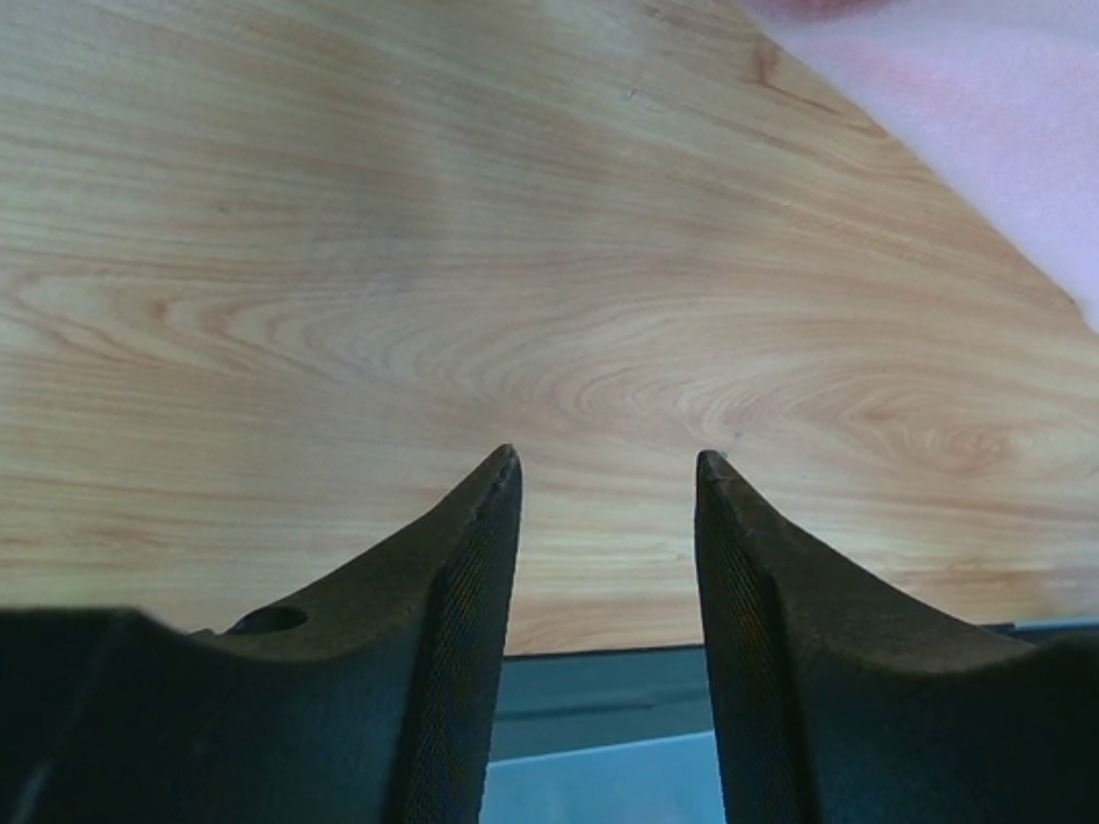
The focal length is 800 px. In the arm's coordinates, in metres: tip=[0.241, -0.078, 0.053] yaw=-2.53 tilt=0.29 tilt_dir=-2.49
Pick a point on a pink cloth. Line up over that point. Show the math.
Pink cloth: at (1038, 17)
Where the gripper would land: (548, 297)
Offset right in the image ≈ 0.093 m
Offset up in the image ≈ 0.058 m
Image right, in the arm's axes = (cos(yaw), sin(yaw)) = (cos(-2.53), sin(-2.53)) = (-0.819, -0.574)
Image up, in the arm's axes = (-sin(yaw), cos(yaw)) = (0.574, -0.819)
Move = offset right · image right + offset up · image up = 0.093 · (-0.819, -0.574) + 0.058 · (0.574, -0.819) = (-0.043, -0.101) m
Goal = tip + move = (0.241, -0.078) + (-0.043, -0.101) = (0.198, -0.179) m
Length of the move = √((-0.043)² + (-0.101)²) = 0.110 m
Lined up to begin with (within 0.02 m)? 0.110 ≥ 0.02, so no
